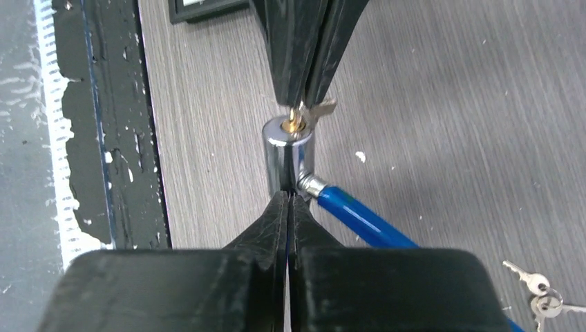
Checking: how far is pixel (97,88) from my camera right now?
317mm.
Which is farther out, pixel (180,32) or pixel (484,81)?
Pixel (180,32).
Which is farther away in this picture, pixel (99,65) or pixel (406,151)?
Pixel (99,65).
How far back from the lens is pixel (74,71)?
322mm.
Let me know the depth of pixel (34,223).
322mm.
